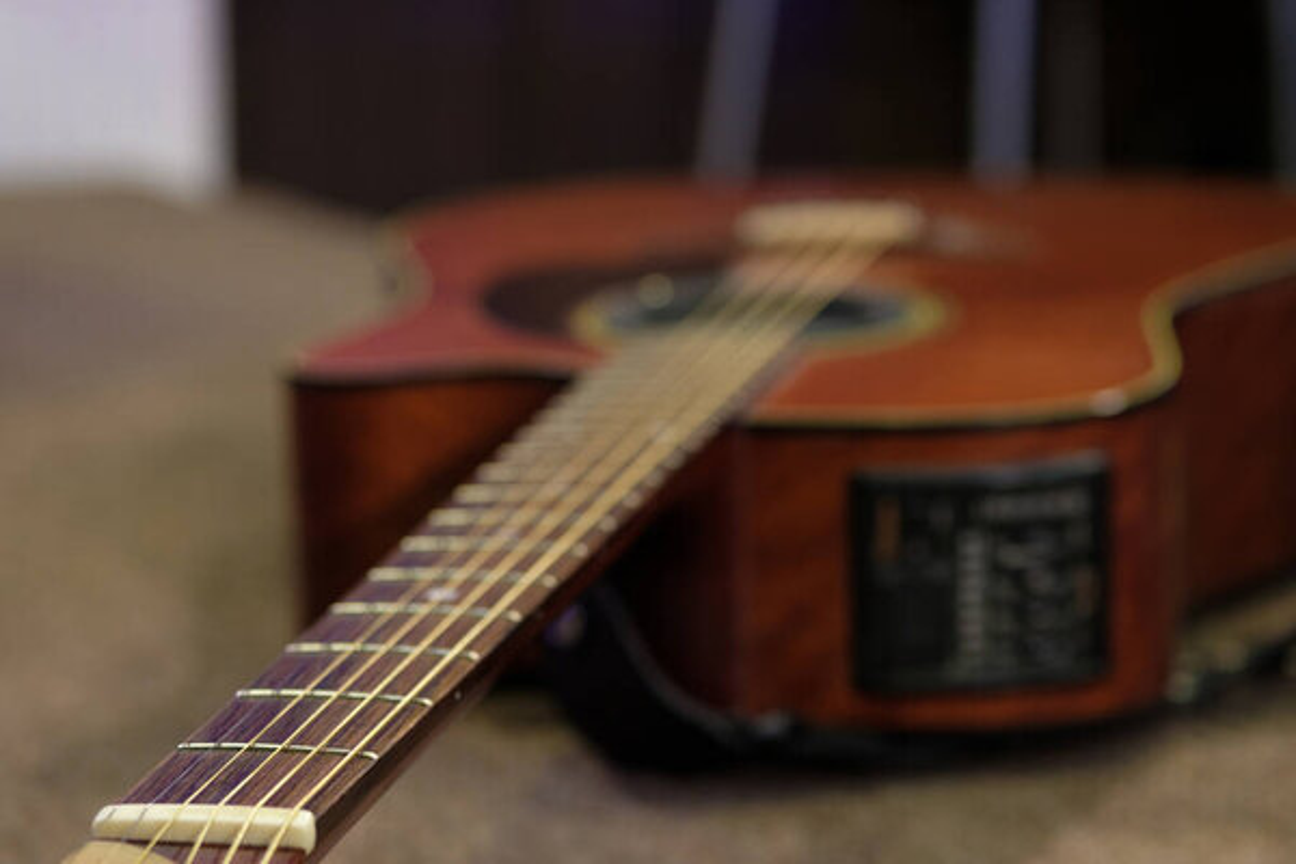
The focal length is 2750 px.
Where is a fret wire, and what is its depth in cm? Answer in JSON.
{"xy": [374, 649], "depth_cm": 64.9}
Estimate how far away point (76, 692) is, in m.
0.943
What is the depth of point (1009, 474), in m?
0.810
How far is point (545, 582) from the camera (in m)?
0.692
